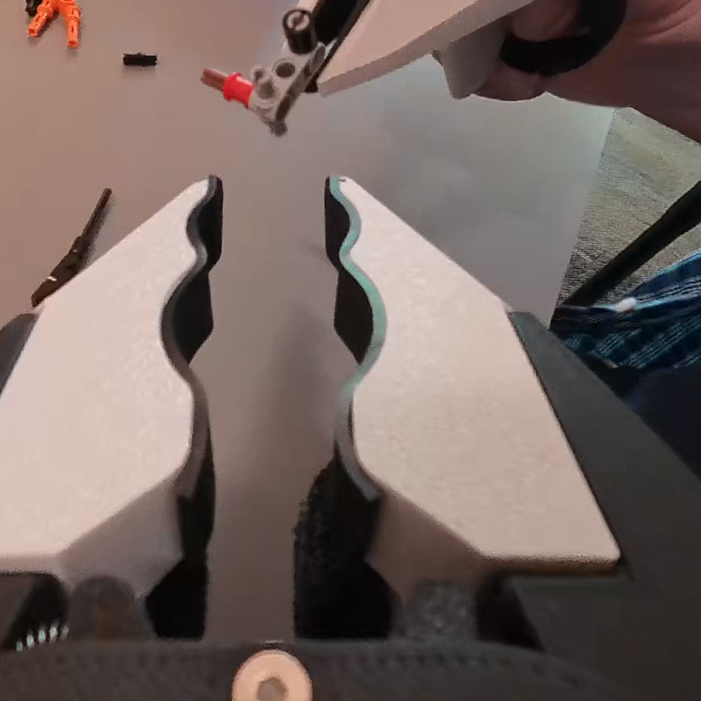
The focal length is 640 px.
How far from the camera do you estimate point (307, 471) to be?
0.732 feet

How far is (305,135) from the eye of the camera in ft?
0.98

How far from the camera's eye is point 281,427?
226 millimetres

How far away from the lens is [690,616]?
6.7 centimetres

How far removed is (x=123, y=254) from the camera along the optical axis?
10.0 centimetres

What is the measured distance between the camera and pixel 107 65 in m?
0.27

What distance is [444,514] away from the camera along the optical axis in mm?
72

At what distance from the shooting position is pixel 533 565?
6.9cm

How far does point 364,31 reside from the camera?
148 mm
